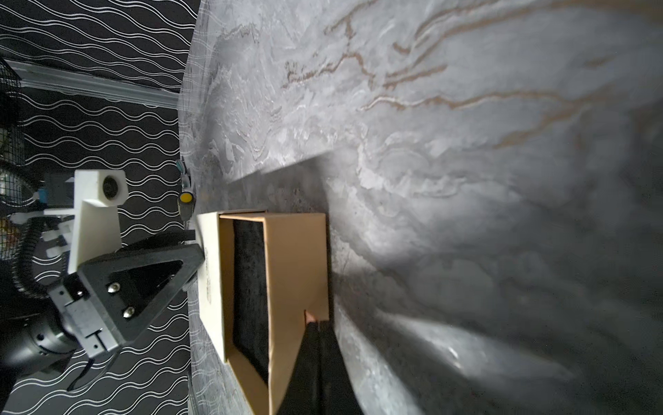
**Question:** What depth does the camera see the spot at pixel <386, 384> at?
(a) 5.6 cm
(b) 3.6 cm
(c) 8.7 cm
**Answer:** (c)

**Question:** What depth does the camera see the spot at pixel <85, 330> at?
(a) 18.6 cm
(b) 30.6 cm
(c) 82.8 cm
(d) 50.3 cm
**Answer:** (a)

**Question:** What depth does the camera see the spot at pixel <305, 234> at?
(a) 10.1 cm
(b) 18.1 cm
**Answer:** (a)

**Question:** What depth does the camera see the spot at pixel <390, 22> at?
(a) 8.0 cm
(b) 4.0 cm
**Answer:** (a)

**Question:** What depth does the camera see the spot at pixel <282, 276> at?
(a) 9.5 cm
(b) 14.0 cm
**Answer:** (a)

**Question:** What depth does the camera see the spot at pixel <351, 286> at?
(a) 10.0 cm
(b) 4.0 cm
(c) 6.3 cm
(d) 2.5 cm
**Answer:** (a)

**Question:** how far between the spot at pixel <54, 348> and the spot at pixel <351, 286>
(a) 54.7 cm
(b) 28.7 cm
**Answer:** (b)

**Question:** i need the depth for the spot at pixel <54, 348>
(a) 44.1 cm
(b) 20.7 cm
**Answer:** (b)

